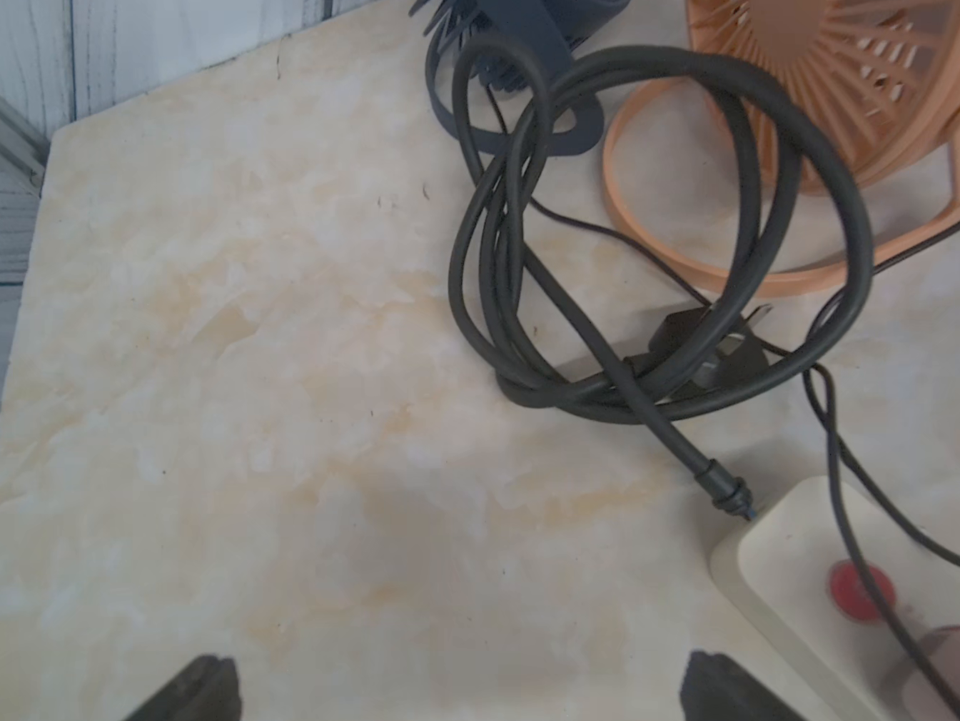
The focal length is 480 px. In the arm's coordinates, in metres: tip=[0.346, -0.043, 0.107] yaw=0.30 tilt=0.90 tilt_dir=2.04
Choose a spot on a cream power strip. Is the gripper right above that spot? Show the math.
Cream power strip: pixel (784, 536)
Spot straight below the gripper: (500, 648)
Offset right in the picture ≈ 0.096 m
Offset up in the picture ≈ 0.031 m
Picture right, in the arm's axes = (cos(yaw), sin(yaw)) = (cos(0.30), sin(0.30)) = (0.955, 0.296)
Picture up, in the arm's axes = (-sin(yaw), cos(yaw)) = (-0.296, 0.955)
Move = offset right × picture right + offset up × picture up = 0.096 × (0.955, 0.296) + 0.031 × (-0.296, 0.955) = (0.083, 0.058) m
New position = tip + move = (0.346, -0.043) + (0.083, 0.058) = (0.429, 0.015) m
Length of the move = √(0.083² + 0.058²) = 0.101 m
Lined up (within 0.02 m)? 0.101 ≥ 0.02, so no
